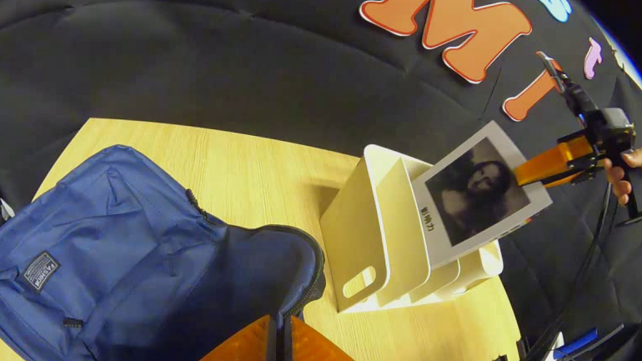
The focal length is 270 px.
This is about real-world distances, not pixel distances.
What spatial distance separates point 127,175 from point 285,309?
0.288 meters

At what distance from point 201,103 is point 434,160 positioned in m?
0.651

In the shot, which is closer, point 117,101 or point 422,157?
point 117,101

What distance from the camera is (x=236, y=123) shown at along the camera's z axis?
0.567 metres

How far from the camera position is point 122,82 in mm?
394

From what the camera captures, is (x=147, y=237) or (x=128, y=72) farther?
(x=128, y=72)

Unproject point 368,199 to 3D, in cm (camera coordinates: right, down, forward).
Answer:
(6.9, 3.0, 37.9)

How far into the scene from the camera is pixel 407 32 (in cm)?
41.2

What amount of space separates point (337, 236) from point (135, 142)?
451mm

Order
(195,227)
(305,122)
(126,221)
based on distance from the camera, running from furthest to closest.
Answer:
(305,122) → (195,227) → (126,221)

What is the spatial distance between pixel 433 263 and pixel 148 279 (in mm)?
383

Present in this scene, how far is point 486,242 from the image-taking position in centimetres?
30.2

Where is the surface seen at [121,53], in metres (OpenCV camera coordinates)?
(-0.349, -0.292, 0.343)

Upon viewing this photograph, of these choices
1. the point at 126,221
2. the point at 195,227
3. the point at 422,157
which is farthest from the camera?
the point at 422,157

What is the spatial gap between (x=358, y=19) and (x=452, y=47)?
0.676 feet

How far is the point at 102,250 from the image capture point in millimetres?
215

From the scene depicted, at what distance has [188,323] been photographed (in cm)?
22.3

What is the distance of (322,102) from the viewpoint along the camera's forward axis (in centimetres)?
55.5

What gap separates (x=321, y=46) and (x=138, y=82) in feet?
1.188

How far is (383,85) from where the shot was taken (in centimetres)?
53.0

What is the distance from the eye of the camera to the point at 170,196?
310 mm

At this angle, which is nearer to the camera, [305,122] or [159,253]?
[159,253]

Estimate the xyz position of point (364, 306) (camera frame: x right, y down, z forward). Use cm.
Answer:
(7.9, 22.6, 38.4)
